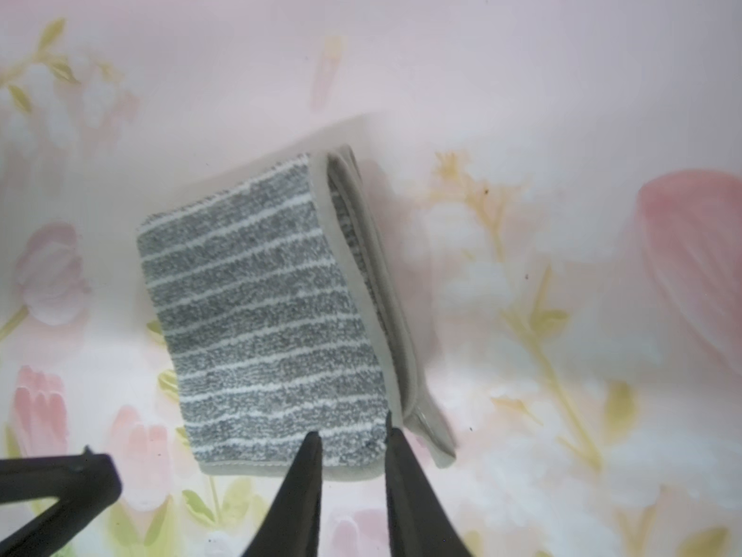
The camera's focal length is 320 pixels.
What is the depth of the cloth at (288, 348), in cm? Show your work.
Physical size ≈ 14.8 cm
Opposite edges: (233, 188), (333, 478)
Size in the image = √((333 - 233)² + (478 - 188)²) = 307 px
Depth = focal length × physical size / size in the image = 320 × 14.8 / 307 = 15.4 cm
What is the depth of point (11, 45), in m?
0.229
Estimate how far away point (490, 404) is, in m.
0.149
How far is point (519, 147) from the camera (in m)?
0.142
